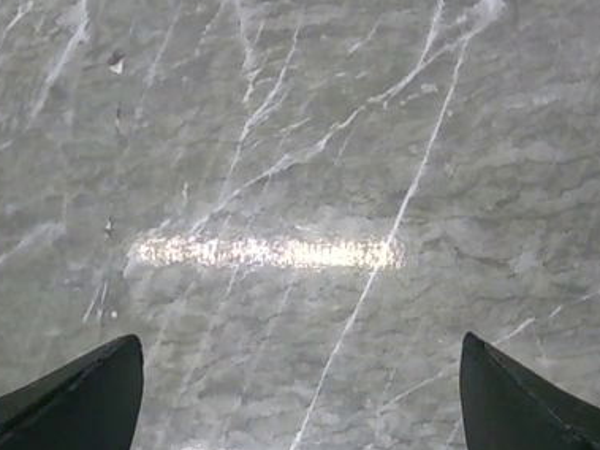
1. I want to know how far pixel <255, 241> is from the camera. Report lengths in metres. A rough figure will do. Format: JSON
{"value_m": 0.36}
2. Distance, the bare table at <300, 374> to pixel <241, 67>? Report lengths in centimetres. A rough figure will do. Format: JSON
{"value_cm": 18}
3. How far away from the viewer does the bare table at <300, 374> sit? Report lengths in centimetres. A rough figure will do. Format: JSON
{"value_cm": 34}
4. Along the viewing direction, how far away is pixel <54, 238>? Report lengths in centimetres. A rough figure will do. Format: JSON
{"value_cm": 41}
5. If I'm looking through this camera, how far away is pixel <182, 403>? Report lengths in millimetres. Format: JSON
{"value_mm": 363}
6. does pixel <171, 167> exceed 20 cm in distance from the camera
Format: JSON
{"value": true}
